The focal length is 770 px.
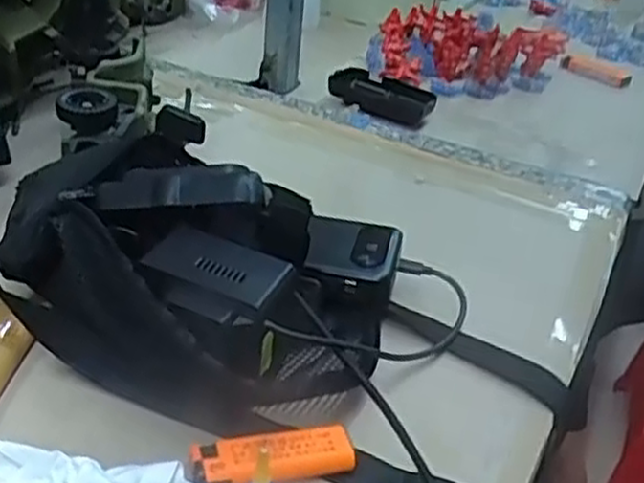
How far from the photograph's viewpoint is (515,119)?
824mm

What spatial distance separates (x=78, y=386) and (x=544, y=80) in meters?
0.679

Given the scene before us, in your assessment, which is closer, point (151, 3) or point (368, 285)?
point (368, 285)

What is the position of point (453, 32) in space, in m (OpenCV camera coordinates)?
(0.153, -0.247, 0.930)

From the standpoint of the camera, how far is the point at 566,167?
733mm

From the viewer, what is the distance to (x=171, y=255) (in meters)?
0.407

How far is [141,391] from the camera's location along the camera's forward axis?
1.324 feet

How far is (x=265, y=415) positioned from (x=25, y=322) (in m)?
0.143

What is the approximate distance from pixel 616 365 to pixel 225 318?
1.306 m

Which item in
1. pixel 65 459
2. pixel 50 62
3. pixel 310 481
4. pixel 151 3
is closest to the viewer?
pixel 65 459

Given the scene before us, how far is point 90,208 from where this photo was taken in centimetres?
43.1

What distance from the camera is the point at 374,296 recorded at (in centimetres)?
47.8

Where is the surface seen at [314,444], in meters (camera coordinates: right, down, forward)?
(-0.004, 0.100, 0.383)

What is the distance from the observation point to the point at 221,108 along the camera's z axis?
75.8 cm

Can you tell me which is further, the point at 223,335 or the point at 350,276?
the point at 350,276

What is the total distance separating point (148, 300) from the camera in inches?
15.17

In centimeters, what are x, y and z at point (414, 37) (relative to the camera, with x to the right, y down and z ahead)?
(11.2, -25.0, 95.9)

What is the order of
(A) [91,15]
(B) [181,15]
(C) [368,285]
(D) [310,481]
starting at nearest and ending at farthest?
(D) [310,481] → (C) [368,285] → (A) [91,15] → (B) [181,15]

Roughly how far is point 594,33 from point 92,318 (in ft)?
2.924

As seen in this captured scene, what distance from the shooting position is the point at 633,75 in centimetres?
93.9

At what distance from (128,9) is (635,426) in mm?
1273

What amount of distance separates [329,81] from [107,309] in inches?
19.59

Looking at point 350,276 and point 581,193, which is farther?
point 581,193
